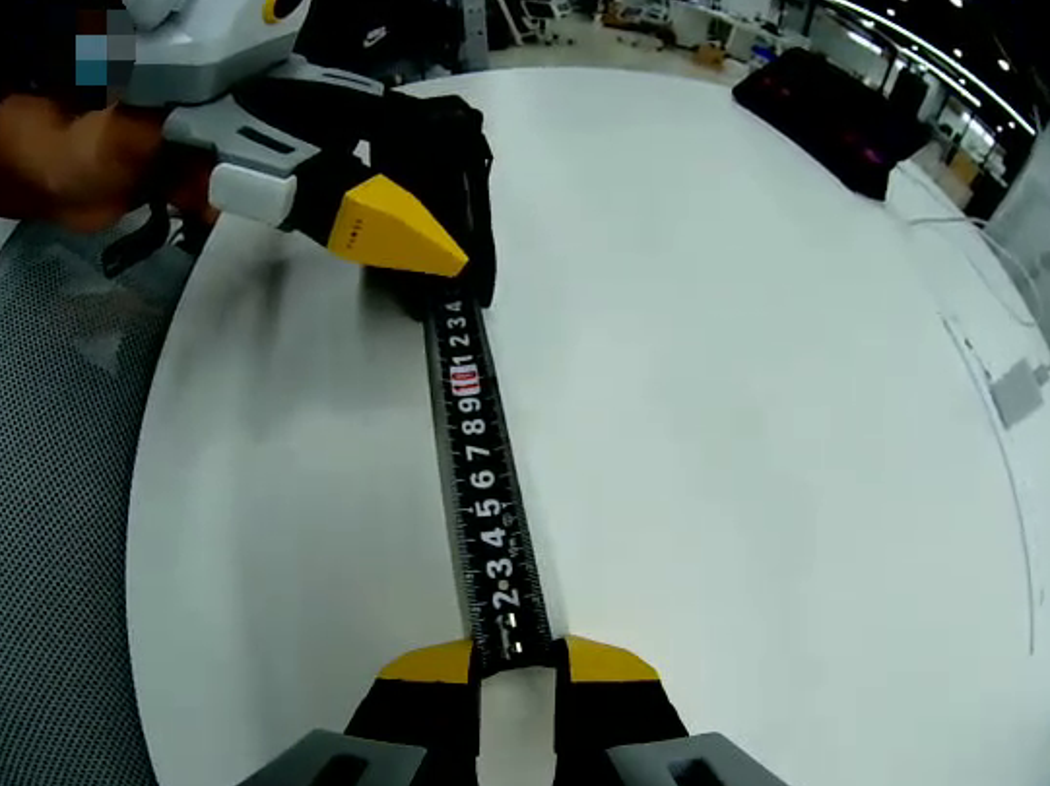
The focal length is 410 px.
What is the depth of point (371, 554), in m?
0.140
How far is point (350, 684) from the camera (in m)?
0.121
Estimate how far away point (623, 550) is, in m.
0.137
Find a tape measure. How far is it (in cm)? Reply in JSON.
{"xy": [495, 554], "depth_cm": 11.4}
